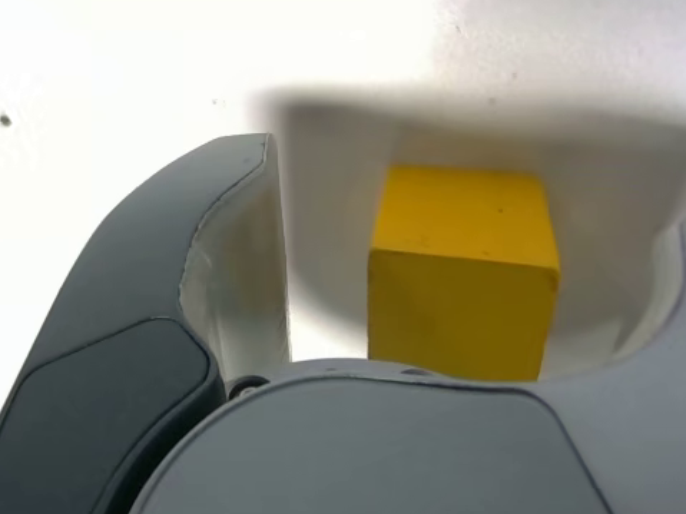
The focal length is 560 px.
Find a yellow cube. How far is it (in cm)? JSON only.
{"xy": [464, 274], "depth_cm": 11.7}
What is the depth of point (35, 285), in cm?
23.2
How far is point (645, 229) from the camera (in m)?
0.14
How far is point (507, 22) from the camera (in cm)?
12.8
